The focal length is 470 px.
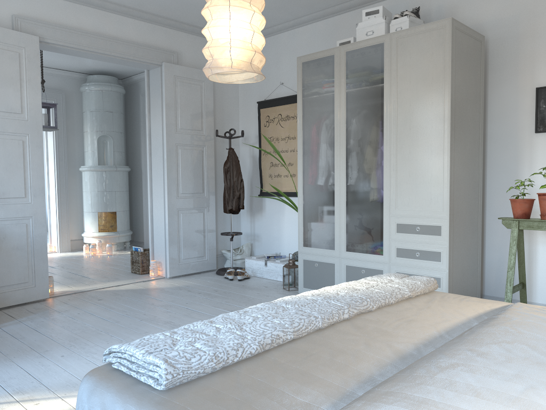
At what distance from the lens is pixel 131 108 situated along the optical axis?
26.1 ft

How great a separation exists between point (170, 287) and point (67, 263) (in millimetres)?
2272

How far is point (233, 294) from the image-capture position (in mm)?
4432

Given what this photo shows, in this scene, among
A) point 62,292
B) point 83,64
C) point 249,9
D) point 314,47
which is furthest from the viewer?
point 83,64

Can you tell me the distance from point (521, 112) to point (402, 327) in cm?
288

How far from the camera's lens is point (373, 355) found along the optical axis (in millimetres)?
1310

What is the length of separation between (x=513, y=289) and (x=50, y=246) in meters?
6.57

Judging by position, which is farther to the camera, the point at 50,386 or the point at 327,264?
the point at 327,264

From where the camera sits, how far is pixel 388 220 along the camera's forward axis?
3.72 meters

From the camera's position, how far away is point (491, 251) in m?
3.90

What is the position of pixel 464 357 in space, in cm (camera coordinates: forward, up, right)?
(114, -35, 46)

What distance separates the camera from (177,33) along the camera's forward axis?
527cm

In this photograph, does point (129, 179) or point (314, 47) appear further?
point (129, 179)

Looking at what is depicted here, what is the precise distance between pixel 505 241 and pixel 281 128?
105 inches

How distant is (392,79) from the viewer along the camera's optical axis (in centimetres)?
363

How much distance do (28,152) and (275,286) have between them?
2583 millimetres

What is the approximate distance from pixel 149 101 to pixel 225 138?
1000 mm

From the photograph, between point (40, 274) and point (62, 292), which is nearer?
point (40, 274)

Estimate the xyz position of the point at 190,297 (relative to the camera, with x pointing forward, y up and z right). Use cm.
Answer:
(437, -77, -76)

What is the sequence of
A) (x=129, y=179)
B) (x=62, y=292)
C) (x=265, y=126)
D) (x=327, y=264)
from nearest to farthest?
(x=327, y=264)
(x=62, y=292)
(x=265, y=126)
(x=129, y=179)

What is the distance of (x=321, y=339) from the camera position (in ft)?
4.69

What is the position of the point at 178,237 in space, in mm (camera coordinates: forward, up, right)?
(5276, -263, -1056)

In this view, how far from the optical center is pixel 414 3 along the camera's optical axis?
4.26 meters
